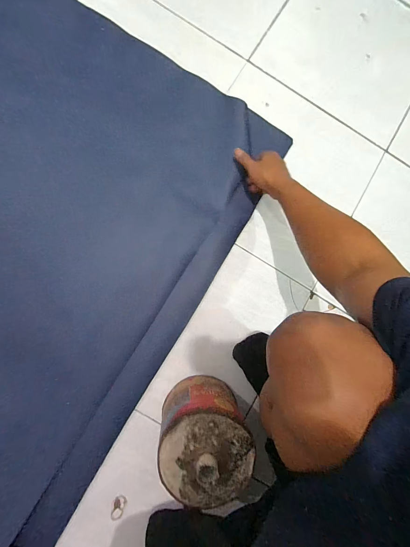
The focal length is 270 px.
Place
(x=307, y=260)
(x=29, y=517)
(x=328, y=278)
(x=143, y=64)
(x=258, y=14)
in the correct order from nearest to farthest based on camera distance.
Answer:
(x=328, y=278)
(x=307, y=260)
(x=29, y=517)
(x=143, y=64)
(x=258, y=14)

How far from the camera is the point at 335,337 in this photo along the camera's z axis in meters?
0.213

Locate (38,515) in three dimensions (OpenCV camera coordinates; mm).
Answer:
(-303, 442, 490)

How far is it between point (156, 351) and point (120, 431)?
0.165m

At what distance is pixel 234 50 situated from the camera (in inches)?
25.46

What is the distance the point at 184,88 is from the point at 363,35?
497 millimetres

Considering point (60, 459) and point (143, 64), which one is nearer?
point (60, 459)

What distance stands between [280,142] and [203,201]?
22.7 centimetres

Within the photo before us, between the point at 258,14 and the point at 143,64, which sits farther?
the point at 258,14

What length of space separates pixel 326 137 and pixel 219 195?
0.994 feet

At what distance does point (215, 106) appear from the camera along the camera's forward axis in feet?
1.941

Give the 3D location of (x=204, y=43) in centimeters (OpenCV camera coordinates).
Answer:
(-0.1, -55.1, 64.3)

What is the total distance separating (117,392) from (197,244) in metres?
0.347

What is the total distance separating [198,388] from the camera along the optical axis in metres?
0.486

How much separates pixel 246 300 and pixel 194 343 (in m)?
0.144

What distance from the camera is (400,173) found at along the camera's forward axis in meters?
0.666

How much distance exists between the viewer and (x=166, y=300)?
1.909 feet

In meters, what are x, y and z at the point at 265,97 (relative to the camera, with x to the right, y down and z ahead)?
(0.144, -0.415, 0.634)

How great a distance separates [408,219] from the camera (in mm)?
676

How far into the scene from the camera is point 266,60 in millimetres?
650

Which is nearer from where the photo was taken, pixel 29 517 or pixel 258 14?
pixel 29 517

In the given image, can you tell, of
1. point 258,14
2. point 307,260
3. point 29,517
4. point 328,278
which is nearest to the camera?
point 328,278

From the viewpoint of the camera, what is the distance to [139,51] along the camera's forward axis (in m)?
0.594
